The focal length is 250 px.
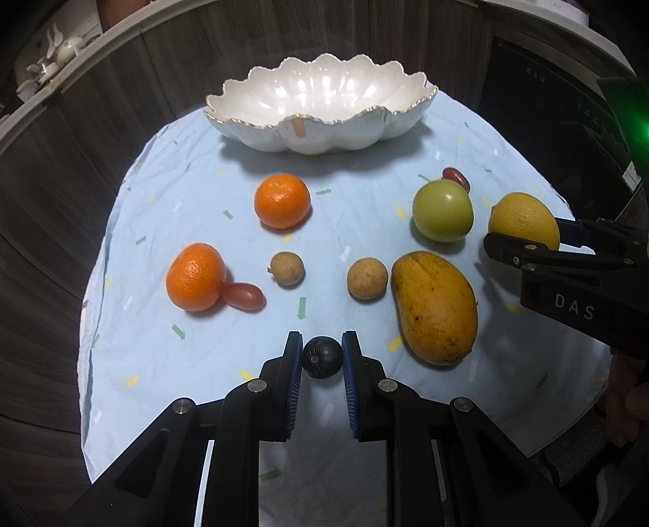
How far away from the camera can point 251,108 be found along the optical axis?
287mm

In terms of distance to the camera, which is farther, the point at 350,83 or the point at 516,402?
the point at 350,83

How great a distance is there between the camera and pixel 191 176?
0.245m

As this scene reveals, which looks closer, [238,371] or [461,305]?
[461,305]

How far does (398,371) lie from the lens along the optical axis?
0.134m

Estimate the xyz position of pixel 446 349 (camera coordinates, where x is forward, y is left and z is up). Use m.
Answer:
(0.112, -0.064, -0.038)

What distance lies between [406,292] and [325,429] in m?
0.090

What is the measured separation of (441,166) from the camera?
223mm

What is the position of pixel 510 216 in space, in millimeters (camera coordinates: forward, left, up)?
(122, -120, 38)

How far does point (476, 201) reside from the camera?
19.6 centimetres

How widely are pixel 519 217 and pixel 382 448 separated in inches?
6.31

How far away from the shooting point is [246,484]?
1.48 inches

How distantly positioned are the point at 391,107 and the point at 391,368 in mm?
321

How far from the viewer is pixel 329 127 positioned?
0.176 meters

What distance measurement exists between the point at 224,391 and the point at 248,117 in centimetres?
32.4

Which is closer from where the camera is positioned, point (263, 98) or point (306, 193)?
point (306, 193)

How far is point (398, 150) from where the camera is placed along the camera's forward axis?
240mm

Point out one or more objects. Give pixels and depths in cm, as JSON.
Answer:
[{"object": "grape tomato", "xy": [243, 296], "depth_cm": 15.4}, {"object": "mango", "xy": [436, 308], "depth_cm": 11.9}, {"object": "longan", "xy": [367, 280], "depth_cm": 14.6}]
